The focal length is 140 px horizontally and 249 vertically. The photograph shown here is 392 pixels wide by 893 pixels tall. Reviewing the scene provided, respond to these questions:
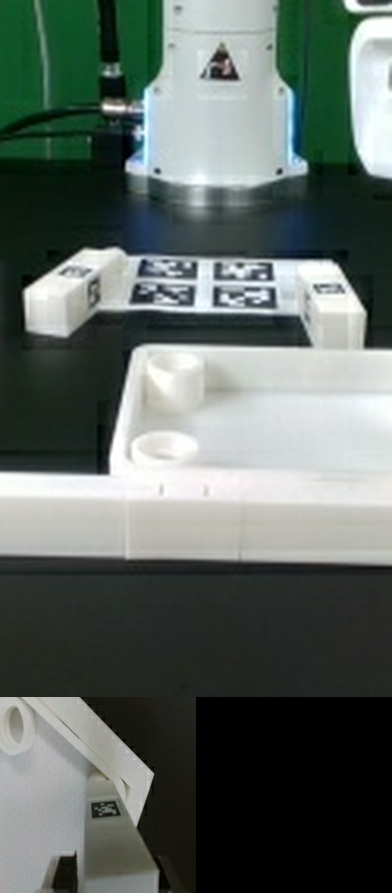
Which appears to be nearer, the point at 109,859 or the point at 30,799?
the point at 109,859

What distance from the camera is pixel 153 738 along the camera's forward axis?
182 mm

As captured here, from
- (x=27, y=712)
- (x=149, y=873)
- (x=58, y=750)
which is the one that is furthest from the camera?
(x=58, y=750)

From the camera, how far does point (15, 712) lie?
15.9cm

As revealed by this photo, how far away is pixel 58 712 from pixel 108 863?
11.4cm

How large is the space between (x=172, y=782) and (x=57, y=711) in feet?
0.52

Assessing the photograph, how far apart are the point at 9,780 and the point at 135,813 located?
0.16 meters

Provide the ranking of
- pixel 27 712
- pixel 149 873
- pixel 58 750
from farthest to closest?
pixel 58 750 > pixel 27 712 > pixel 149 873

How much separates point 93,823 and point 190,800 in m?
0.17

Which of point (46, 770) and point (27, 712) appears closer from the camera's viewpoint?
point (27, 712)

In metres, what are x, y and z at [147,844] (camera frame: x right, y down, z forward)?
(0.070, 0.042, 0.202)

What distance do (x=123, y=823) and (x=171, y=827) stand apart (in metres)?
0.15

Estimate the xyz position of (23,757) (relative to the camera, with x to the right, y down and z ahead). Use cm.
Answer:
(-9.3, -2.4, 16.9)

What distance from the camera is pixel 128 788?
16.4 centimetres

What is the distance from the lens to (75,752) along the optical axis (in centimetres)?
17.4

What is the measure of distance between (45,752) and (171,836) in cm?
18.7

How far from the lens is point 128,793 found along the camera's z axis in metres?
0.16

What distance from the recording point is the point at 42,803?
179 mm

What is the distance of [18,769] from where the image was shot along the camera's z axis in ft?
0.56

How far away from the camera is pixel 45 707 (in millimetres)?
140

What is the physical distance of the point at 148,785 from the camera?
16.1cm

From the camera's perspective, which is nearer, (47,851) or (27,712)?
(27,712)

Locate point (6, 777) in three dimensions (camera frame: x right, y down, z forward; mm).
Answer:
(-114, -11, 170)
